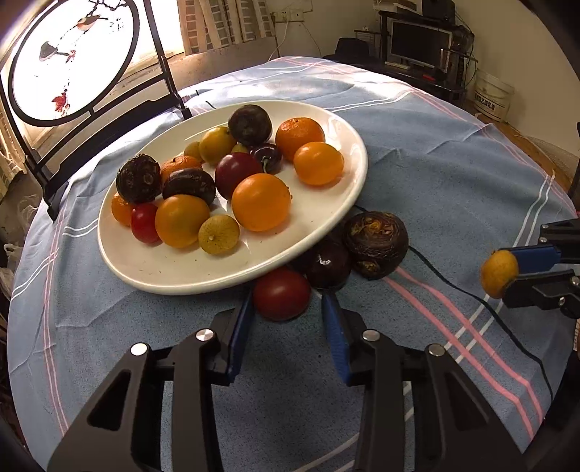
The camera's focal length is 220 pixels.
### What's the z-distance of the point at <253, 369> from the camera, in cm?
About 10.9 centimeters.

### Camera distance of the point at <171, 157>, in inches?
About 9.3 inches.

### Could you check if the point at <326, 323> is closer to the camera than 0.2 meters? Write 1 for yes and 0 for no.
1

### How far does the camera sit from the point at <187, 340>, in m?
About 0.072 meters.

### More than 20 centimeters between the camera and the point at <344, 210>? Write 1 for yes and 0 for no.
0

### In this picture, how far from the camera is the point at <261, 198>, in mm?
About 135 millimeters.

